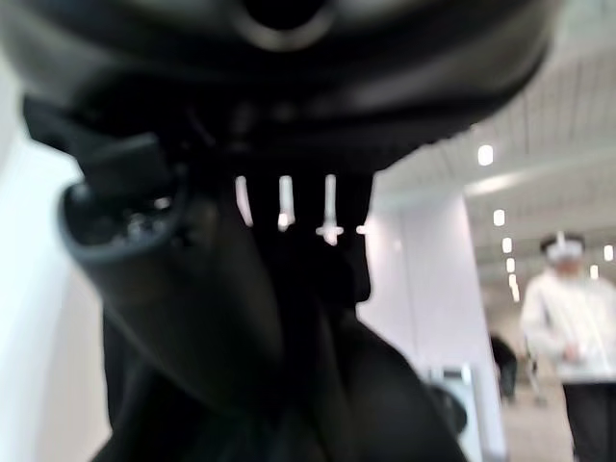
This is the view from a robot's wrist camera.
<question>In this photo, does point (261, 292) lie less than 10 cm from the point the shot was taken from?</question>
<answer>Yes</answer>
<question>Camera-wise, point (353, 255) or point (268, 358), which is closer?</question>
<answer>Point (268, 358)</answer>
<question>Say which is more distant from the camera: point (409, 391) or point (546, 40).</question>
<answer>Point (409, 391)</answer>
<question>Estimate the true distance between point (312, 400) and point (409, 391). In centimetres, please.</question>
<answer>Approx. 2.6 cm</answer>
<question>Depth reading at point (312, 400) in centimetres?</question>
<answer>Approx. 6.8 cm</answer>
